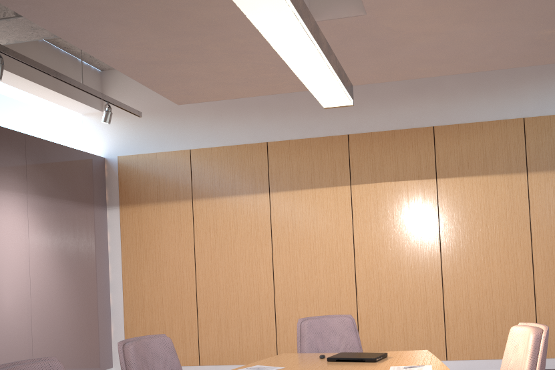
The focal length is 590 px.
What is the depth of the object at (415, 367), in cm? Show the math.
Opposite edges: (403, 366), (423, 366)
Actual size ≈ 10.9 cm
Size in pixels = 423 - 403 = 20 px
Distance = focal length * actual size / size in pixels = 590 * 10.9 / 20 = 321.6 cm
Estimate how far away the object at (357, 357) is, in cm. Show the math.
Opposite edges: (327, 357), (386, 357)
Actual size ≈ 37.2 cm
Size in pixels = 386 - 327 = 59 px
Distance = focal length * actual size / size in pixels = 590 * 37.2 / 59 = 372.0 cm
